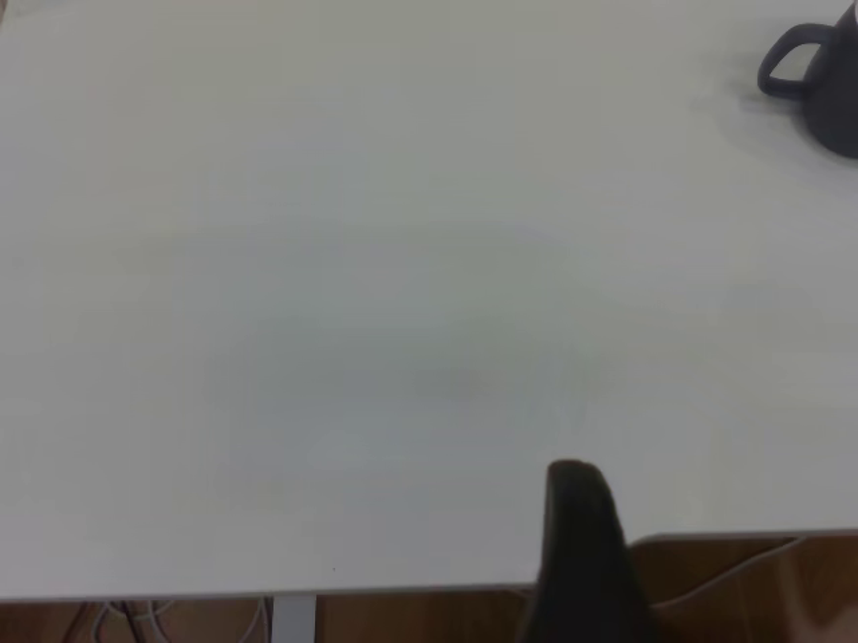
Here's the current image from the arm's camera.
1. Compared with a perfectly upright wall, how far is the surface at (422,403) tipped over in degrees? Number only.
90
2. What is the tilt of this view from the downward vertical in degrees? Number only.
27
